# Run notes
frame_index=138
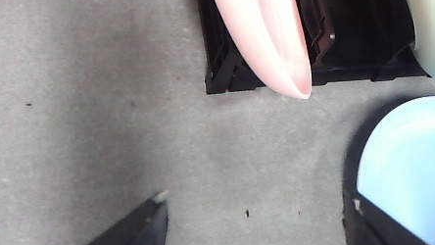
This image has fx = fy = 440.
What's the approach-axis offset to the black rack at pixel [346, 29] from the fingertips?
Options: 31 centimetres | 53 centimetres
31 centimetres
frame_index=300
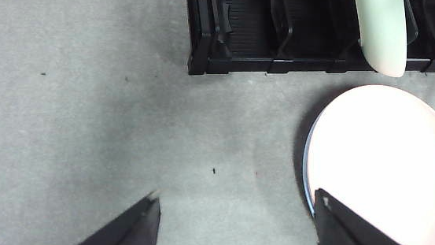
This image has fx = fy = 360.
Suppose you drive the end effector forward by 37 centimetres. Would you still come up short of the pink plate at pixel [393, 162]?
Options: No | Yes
No
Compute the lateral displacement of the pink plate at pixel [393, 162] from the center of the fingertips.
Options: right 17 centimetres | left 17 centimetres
right 17 centimetres
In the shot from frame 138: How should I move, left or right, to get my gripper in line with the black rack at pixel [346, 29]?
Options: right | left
right
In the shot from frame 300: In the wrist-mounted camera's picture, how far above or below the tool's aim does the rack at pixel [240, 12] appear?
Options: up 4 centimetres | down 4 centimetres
up 4 centimetres
